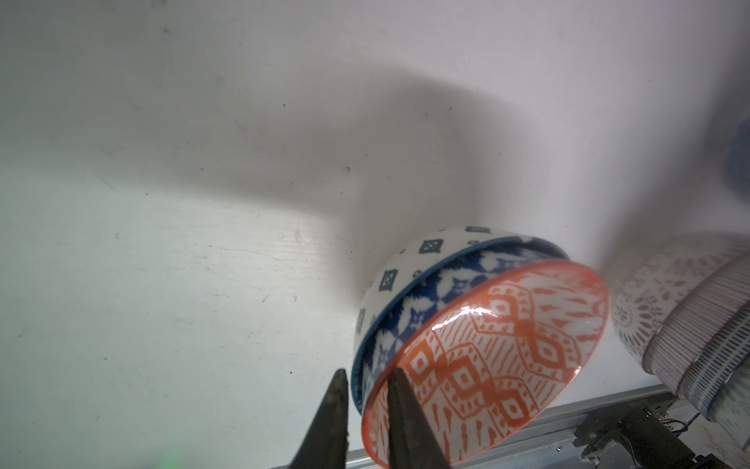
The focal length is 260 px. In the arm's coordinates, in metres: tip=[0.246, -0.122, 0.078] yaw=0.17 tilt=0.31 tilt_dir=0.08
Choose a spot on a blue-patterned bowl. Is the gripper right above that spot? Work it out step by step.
Blue-patterned bowl: pixel (386, 339)
Where the gripper would land: (370, 380)
Error right in the image: about 0.007 m
Error up in the image: about 0.015 m
Image right, in the arm's axes = (cos(yaw), sin(yaw)) = (cos(0.17), sin(0.17)) = (0.986, 0.169)
Image up, in the arm's axes = (-sin(yaw), cos(yaw)) = (-0.169, 0.986)
Move = error right * image right + error up * image up = 0.007 * (0.986, 0.169) + 0.015 * (-0.169, 0.986) = (0.004, 0.016) m
Goal = tip + move = (0.246, -0.122) + (0.004, 0.016) = (0.250, -0.106) m
Length of the move = sqrt(0.004^2 + 0.016^2) = 0.016 m
Lined up (within 0.02 m)? 0.016 < 0.02, so yes
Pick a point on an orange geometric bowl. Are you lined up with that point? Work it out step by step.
Orange geometric bowl: pixel (504, 349)
Where the gripper would land: (370, 380)
Error right in the image: about 0.087 m
Error up in the image: about -0.041 m (measured in the arm's xy plane; from this camera angle, the point appears above the landing spot)
Image right, in the arm's axes = (cos(yaw), sin(yaw)) = (cos(0.17), sin(0.17)) = (0.986, 0.169)
Image up, in the arm's axes = (-sin(yaw), cos(yaw)) = (-0.169, 0.986)
Move = error right * image right + error up * image up = 0.087 * (0.986, 0.169) + (-0.041) * (-0.169, 0.986) = (0.093, -0.026) m
Goal = tip + move = (0.246, -0.122) + (0.093, -0.026) = (0.339, -0.148) m
Length of the move = sqrt(0.093^2 + (-0.026)^2) = 0.097 m
Lined up (within 0.02 m)? 0.097 >= 0.02, so no
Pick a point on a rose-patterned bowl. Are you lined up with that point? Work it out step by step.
Rose-patterned bowl: pixel (662, 276)
Where the gripper would land: (370, 380)
Error right in the image: about 0.211 m
Error up in the image: about -0.020 m (measured in the arm's xy plane; from this camera angle, the point appears above the landing spot)
Image right, in the arm's axes = (cos(yaw), sin(yaw)) = (cos(0.17), sin(0.17)) = (0.986, 0.169)
Image up, in the arm's axes = (-sin(yaw), cos(yaw)) = (-0.169, 0.986)
Move = error right * image right + error up * image up = 0.211 * (0.986, 0.169) + (-0.020) * (-0.169, 0.986) = (0.211, 0.016) m
Goal = tip + move = (0.246, -0.122) + (0.211, 0.016) = (0.457, -0.106) m
Length of the move = sqrt(0.211^2 + 0.016^2) = 0.212 m
Lined up (within 0.02 m)? 0.212 >= 0.02, so no
